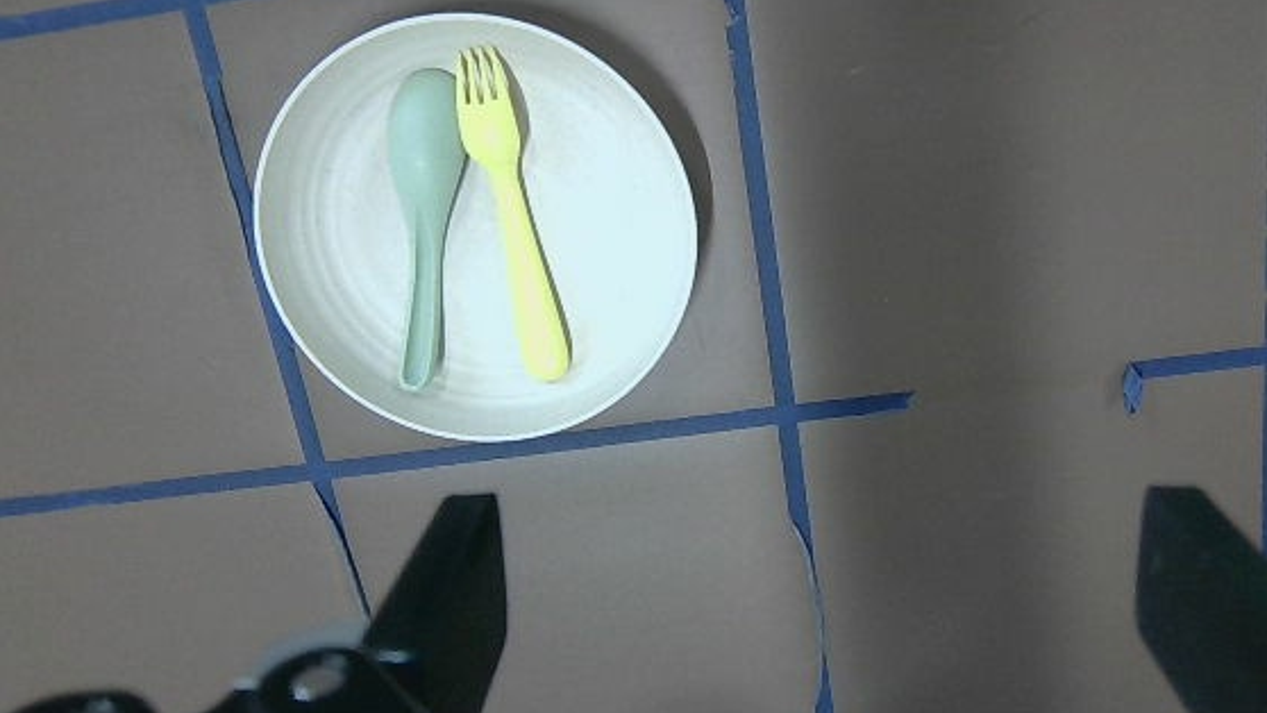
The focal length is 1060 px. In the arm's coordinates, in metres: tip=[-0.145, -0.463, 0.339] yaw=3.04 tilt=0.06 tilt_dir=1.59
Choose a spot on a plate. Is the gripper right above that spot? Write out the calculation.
Plate: pixel (605, 180)
Where the gripper would land: (778, 151)
Error right in the image ≈ -0.080 m
Error up in the image ≈ -0.012 m
Image right, in the arm's axes = (cos(yaw), sin(yaw)) = (cos(3.04), sin(3.04)) = (-0.995, 0.101)
Image up, in the arm's axes = (-sin(yaw), cos(yaw)) = (-0.101, -0.995)
Move = error right × image right + error up × image up = -0.080 × (-0.995, 0.101) + (-0.012) × (-0.101, -0.995) = (0.081, 0.004) m
Goal = tip + move = (-0.145, -0.463) + (0.081, 0.004) = (-0.064, -0.459) m
Distance to move = √(0.081² + 0.004²) = 0.081 m
Lined up (within 0.02 m)? 0.081 ≥ 0.02, so no
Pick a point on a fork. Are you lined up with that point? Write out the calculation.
Fork: pixel (484, 89)
Where the gripper would land: (778, 151)
Error right in the image ≈ -0.129 m
Error up in the image ≈ 0.032 m
Image right, in the arm's axes = (cos(yaw), sin(yaw)) = (cos(3.04), sin(3.04)) = (-0.995, 0.101)
Image up, in the arm's axes = (-sin(yaw), cos(yaw)) = (-0.101, -0.995)
Move = error right × image right + error up × image up = -0.129 × (-0.995, 0.101) + 0.032 × (-0.101, -0.995) = (0.125, -0.045) m
Goal = tip + move = (-0.145, -0.463) + (0.125, -0.045) = (-0.020, -0.508) m
Distance to move = √(0.125² + (-0.045)²) = 0.133 m
Lined up (within 0.02 m)? 0.133 ≥ 0.02, so no
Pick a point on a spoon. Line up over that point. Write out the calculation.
Spoon: pixel (423, 139)
Where the gripper would land: (778, 151)
Error right in the image ≈ -0.156 m
Error up in the image ≈ 0.011 m
Image right, in the arm's axes = (cos(yaw), sin(yaw)) = (cos(3.04), sin(3.04)) = (-0.995, 0.101)
Image up, in the arm's axes = (-sin(yaw), cos(yaw)) = (-0.101, -0.995)
Move = error right × image right + error up × image up = -0.156 × (-0.995, 0.101) + 0.011 × (-0.101, -0.995) = (0.154, -0.027) m
Goal = tip + move = (-0.145, -0.463) + (0.154, -0.027) = (0.009, -0.490) m
Distance to move = √(0.154² + (-0.027)²) = 0.156 m
Lined up before the move (within 0.02 m)? 0.156 ≥ 0.02, so no
